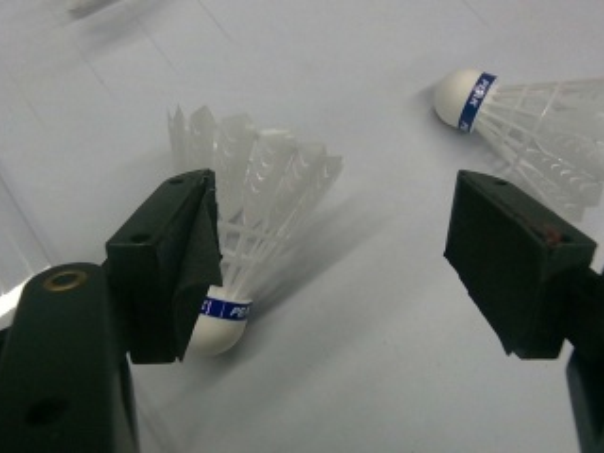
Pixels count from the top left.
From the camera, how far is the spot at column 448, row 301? 169 mm
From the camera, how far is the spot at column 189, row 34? 198 mm
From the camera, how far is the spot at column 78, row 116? 180 mm
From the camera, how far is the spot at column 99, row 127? 179 mm
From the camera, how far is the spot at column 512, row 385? 160 mm
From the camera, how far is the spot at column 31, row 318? 65 mm
